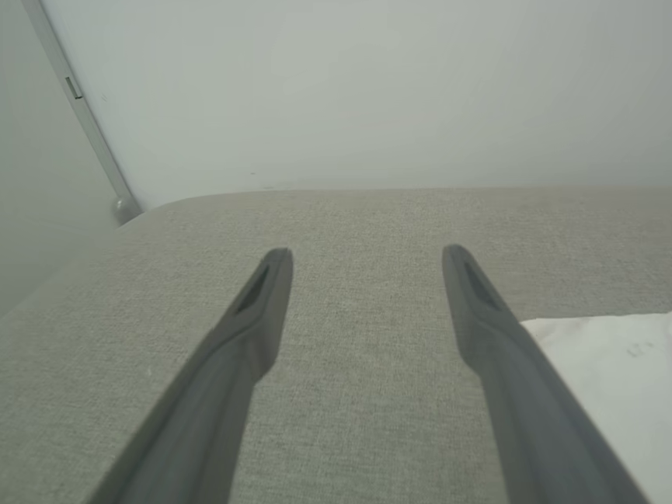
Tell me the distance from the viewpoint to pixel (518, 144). 53.5 centimeters
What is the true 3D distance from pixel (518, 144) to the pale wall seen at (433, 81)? 16.0 centimeters
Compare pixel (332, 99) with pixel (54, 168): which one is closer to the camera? Pixel (332, 99)
